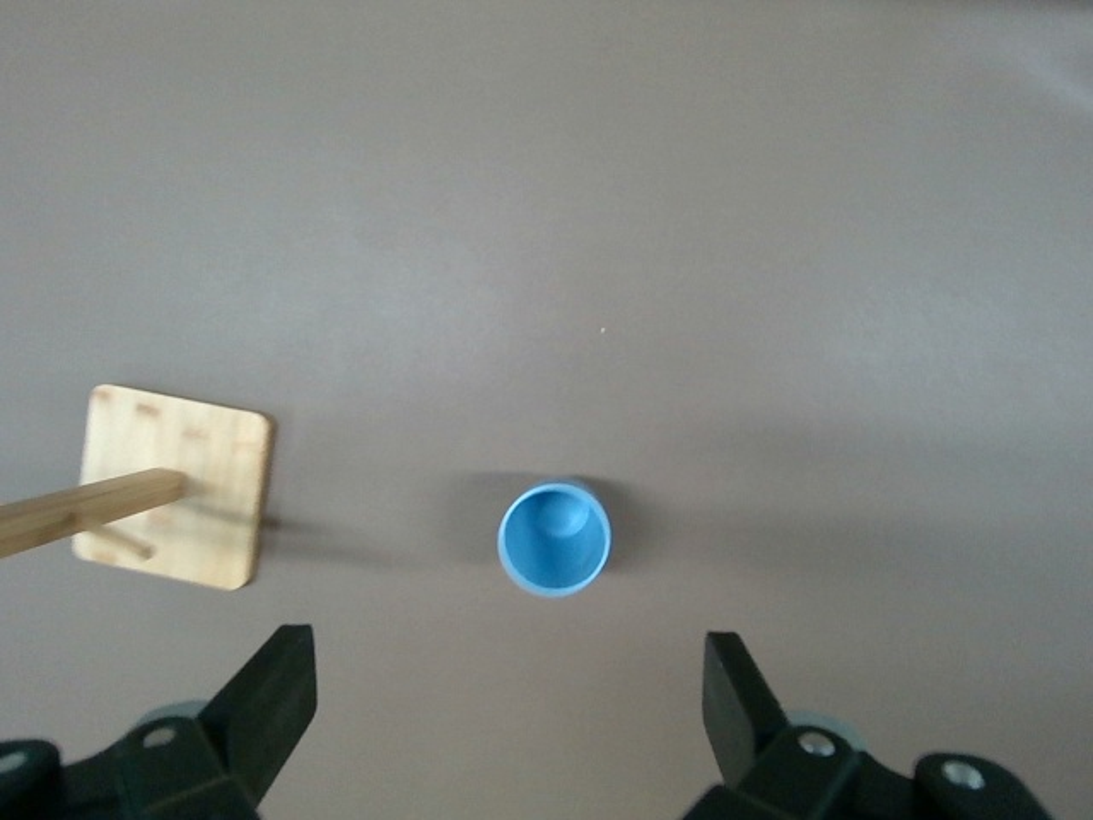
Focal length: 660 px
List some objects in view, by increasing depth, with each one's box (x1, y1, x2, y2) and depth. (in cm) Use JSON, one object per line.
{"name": "wooden mug holder", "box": [0, 384, 273, 589], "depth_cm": 56.3}
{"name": "blue cup", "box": [499, 482, 611, 598], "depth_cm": 57.1}

